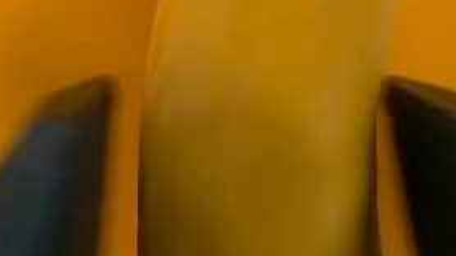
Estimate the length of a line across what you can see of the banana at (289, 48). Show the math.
True size ≈ 3.2 cm
Edges: (154, 32), (382, 60)
Size in pixels = sqrt((382 - 154)^2 + (60 - 32)^2) = 230 px
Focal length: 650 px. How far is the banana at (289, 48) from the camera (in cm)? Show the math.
Depth = focal length * true size / size in pixels = 650 * 3.2 / 230 = 9.0 cm
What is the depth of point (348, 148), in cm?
8.5
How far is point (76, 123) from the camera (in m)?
0.08
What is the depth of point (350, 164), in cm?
8.5
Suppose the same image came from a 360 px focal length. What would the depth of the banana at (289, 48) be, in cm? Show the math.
Depth = focal length * true size / size in pixels = 360 * 3.2 / 230 = 5.0 cm
